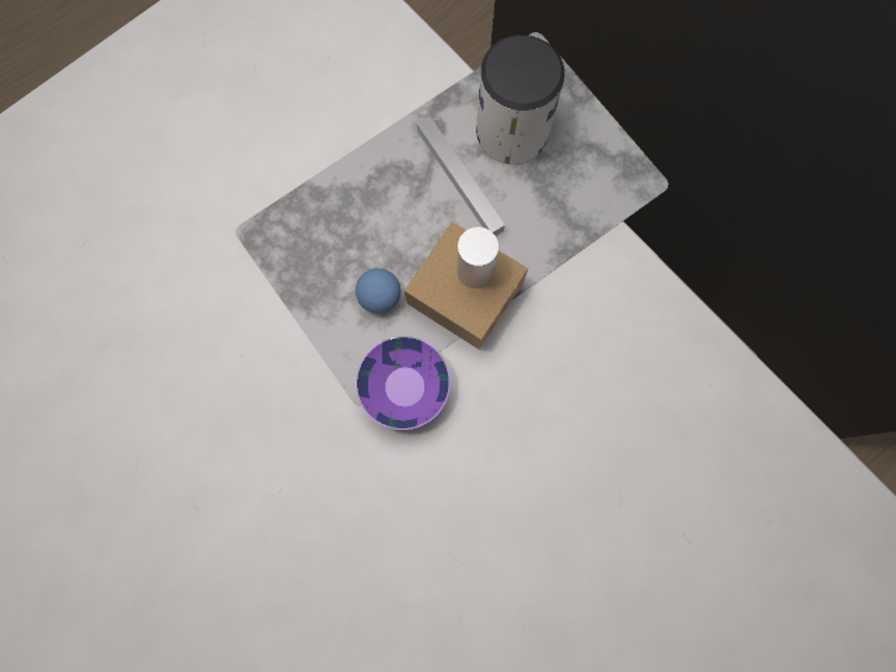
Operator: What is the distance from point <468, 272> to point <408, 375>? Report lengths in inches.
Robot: 5.0 in
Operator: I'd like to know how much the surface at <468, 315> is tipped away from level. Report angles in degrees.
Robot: 0°
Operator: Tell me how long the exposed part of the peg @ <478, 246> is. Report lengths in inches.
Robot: 2.6 in
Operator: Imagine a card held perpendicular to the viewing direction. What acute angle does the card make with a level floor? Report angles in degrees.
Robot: 13°
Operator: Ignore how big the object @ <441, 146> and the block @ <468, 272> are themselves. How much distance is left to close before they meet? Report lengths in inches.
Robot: 0.8 in
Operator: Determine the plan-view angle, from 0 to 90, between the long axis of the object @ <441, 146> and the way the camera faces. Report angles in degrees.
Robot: 32°
